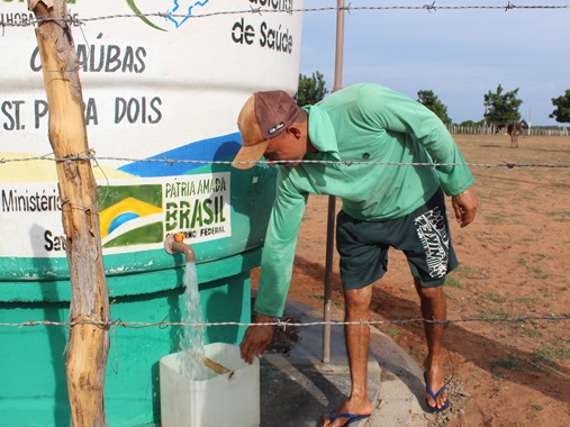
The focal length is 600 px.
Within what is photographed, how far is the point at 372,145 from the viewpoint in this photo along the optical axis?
259 cm

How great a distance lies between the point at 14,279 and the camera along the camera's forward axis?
8.26 feet

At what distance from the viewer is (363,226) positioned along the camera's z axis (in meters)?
2.90

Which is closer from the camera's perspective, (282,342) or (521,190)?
(282,342)

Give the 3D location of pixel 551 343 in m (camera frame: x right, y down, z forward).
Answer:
(1.72, 0.84, 3.89)

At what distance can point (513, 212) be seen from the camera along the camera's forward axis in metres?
9.11

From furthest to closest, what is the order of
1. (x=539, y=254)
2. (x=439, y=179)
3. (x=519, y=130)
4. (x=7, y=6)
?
(x=519, y=130), (x=539, y=254), (x=439, y=179), (x=7, y=6)

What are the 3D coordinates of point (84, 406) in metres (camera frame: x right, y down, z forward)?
(-0.59, 0.57, 1.79)

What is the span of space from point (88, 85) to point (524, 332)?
323 centimetres

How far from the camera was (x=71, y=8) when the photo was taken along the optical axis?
2.35 m

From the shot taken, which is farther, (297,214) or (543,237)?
(543,237)

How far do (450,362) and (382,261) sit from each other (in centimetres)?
102

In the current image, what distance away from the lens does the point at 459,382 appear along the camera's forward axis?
340 cm

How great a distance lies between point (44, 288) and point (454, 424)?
80.4 inches

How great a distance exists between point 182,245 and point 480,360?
6.86ft

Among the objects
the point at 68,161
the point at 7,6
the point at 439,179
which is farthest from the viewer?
the point at 439,179

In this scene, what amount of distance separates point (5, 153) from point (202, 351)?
118 cm

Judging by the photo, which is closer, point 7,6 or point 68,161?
point 68,161

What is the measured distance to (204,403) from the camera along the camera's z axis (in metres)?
2.50

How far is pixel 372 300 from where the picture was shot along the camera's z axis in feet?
16.1

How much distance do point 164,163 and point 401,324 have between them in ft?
7.97

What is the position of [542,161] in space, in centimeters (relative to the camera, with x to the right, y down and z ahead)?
(816, -166, 1912)

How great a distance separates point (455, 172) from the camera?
104 inches
